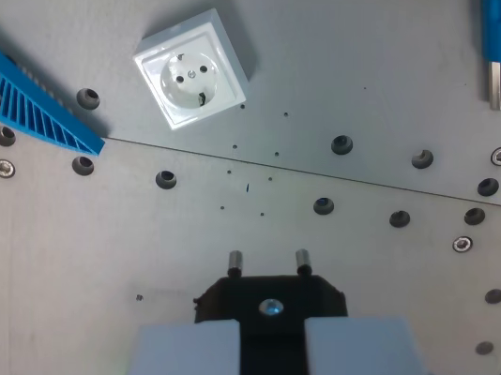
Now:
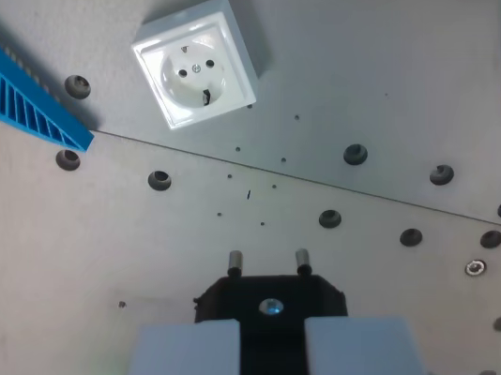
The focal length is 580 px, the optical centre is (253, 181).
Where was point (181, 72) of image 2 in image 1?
[178, 78]
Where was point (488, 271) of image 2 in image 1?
[474, 247]
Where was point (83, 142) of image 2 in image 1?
[95, 147]
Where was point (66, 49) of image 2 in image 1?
[76, 65]
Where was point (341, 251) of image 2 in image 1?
[337, 236]
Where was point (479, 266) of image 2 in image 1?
[466, 243]
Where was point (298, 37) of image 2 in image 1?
[282, 41]
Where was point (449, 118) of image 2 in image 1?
[425, 106]
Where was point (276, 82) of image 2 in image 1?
[265, 83]
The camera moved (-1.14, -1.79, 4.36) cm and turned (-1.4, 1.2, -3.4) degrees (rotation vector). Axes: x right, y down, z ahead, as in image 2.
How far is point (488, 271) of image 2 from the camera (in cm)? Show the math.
Match in image 1: (474, 247)
Lens distortion: small
Without the rotation = (474, 247) rotated by (1.4, -1.2, 3.4) degrees = (456, 245)
Disparity in x = 456 − 488 = -32 px
Pixels from centre = 456 − 253 = 203 px
Depth = (focal length × move right − pixels from centre × move ahead) ÷ disparity = (580 × (-1.14) − 203 × 4.36) ÷ (-32) = (-661.2 − 885.08) ÷ (-32) = -1546.28 ÷ (-32) = 48.3 cm
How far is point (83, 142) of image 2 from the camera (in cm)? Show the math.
Match in image 1: (95, 147)
Lens distortion: small
Without the rotation = (95, 147) rotated by (1.4, -1.2, 3.4) degrees = (84, 123)
Disparity in y = 123 − 142 = -19 px
Pixels from centre = 123 − 181 = -58 px
Depth = (focal length × move down − pixels from centre × move ahead) ÷ disparity = (580 × (-1.79) − (-58) × 4.36) ÷ (-19) = (-1038.2 − (-252.88)) ÷ (-19) = -785.32 ÷ (-19) = 41.3 cm
